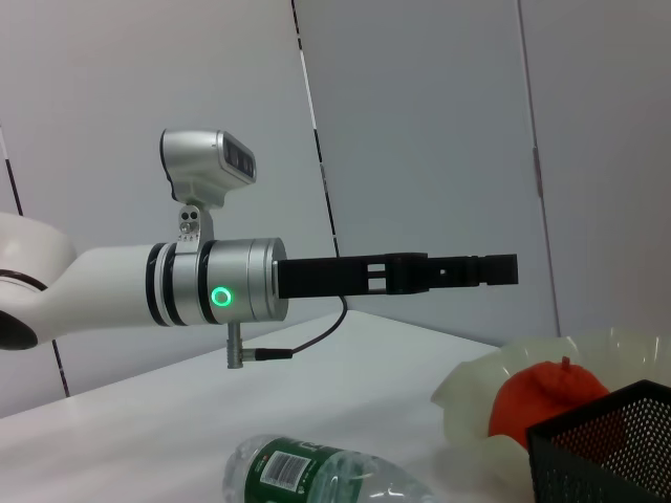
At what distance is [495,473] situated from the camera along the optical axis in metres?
0.408

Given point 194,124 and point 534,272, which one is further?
point 194,124

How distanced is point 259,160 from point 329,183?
10.9 centimetres

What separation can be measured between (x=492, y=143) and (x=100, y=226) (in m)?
0.493

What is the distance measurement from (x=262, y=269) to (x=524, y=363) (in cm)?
24.0

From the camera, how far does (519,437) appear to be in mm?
407

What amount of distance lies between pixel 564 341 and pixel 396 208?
1.068 feet

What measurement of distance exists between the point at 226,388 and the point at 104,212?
0.283 metres

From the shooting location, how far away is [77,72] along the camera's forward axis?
2.564 feet

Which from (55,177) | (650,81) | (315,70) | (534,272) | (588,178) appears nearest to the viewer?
(650,81)

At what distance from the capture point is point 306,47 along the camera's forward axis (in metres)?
0.895

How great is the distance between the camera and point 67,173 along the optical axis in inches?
30.99

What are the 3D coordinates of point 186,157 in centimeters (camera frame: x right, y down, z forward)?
(-9.7, -5.9, 39.4)

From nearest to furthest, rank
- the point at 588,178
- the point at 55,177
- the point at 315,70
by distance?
the point at 588,178, the point at 55,177, the point at 315,70

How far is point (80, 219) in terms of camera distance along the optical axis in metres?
0.798

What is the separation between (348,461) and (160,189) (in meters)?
0.557

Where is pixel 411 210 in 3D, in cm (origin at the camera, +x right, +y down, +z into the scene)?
(8.5, -5.3, 77.7)

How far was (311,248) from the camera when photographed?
3.069 ft

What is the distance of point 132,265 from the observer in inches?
16.41

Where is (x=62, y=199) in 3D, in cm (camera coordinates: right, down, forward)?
(-34.4, -6.6, 78.7)

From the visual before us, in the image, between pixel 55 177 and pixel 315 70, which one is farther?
pixel 315 70

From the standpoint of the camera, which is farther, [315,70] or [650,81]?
[315,70]

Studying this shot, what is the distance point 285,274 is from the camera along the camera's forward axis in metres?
0.403
